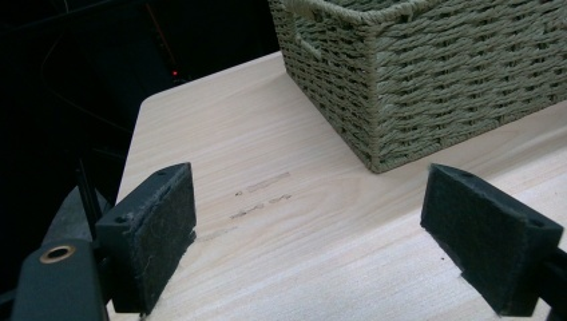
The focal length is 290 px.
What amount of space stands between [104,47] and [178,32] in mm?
406

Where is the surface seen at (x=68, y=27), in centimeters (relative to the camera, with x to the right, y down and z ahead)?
(-75.6, -47.0, 101.3)

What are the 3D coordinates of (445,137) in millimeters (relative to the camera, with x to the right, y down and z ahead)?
(131, -19, 233)

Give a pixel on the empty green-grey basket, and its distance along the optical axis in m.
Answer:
[428, 74], 0.200 m

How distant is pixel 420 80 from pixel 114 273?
0.21 m

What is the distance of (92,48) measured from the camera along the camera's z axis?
1111 millimetres

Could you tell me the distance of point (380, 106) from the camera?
202 millimetres

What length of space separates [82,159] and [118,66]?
16.14 inches

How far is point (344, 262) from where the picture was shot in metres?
0.19

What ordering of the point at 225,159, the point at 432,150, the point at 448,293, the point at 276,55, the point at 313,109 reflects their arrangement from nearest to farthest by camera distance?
the point at 448,293 → the point at 432,150 → the point at 225,159 → the point at 313,109 → the point at 276,55

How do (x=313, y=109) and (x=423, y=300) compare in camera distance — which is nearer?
(x=423, y=300)

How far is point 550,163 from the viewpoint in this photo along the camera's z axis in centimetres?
20.6

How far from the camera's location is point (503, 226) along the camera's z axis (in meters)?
0.07

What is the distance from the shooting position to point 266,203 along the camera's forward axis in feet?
0.80

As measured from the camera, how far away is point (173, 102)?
0.45 m

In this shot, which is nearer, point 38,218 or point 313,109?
point 313,109

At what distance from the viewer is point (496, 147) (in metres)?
0.23

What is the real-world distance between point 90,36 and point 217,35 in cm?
55.7
